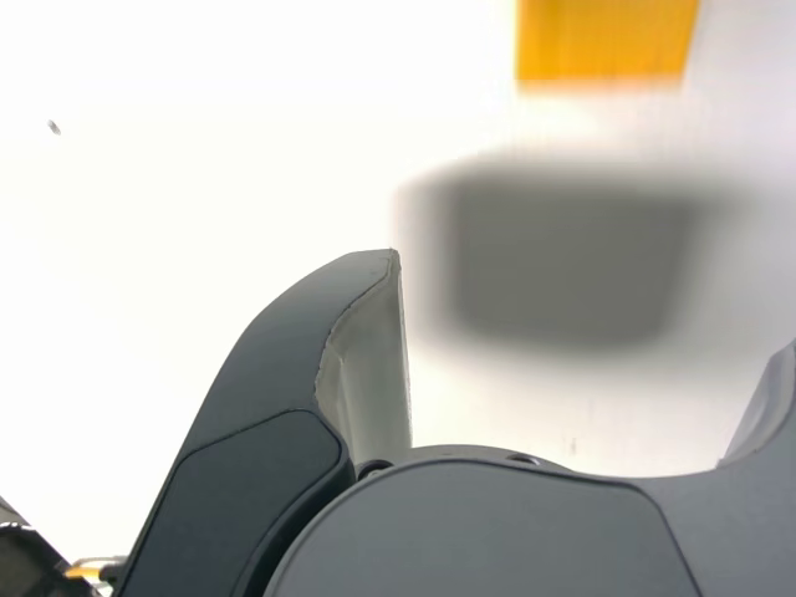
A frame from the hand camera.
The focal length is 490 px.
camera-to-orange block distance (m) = 0.152
